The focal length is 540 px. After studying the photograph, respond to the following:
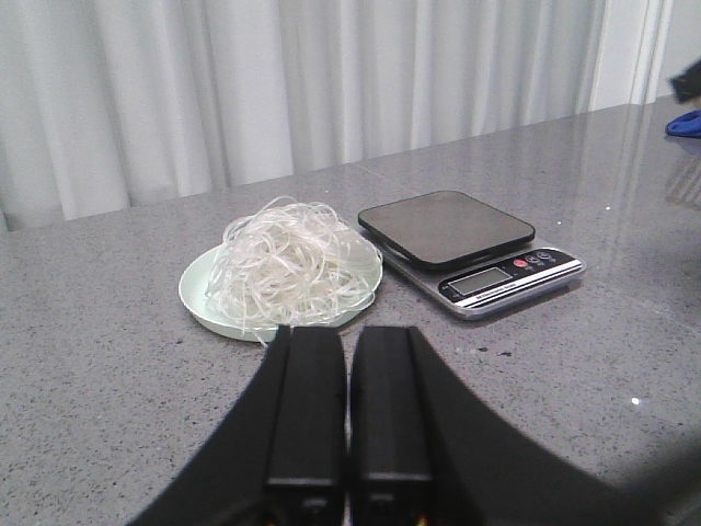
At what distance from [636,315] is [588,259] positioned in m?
0.101

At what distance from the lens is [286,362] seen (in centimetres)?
9.9

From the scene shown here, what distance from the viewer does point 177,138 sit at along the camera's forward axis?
2.385ft

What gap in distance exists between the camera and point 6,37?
60.4cm

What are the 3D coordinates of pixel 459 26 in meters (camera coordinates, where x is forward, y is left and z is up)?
(0.909, -0.182, 0.356)

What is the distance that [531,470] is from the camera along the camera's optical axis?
0.226 ft

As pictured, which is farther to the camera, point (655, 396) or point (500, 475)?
point (655, 396)

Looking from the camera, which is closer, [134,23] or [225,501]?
[225,501]

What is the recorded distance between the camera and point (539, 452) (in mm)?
73

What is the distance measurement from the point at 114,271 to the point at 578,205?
0.543m

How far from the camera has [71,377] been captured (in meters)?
0.407

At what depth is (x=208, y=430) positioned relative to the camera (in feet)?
1.153

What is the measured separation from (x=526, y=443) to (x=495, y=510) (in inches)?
0.62

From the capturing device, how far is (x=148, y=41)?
26.65 inches

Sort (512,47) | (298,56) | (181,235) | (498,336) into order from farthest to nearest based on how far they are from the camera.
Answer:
(512,47) → (298,56) → (181,235) → (498,336)

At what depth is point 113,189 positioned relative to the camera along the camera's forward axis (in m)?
0.713

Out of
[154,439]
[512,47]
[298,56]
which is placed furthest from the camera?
[512,47]

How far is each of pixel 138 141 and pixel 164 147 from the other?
0.111 feet

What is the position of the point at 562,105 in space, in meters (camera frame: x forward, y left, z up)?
(1.096, -0.428, 0.269)

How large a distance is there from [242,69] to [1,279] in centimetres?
39.7

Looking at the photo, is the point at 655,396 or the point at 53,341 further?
the point at 53,341

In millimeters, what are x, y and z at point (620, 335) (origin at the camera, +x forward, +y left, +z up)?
(424, -210, -76)

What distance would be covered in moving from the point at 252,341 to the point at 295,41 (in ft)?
1.680
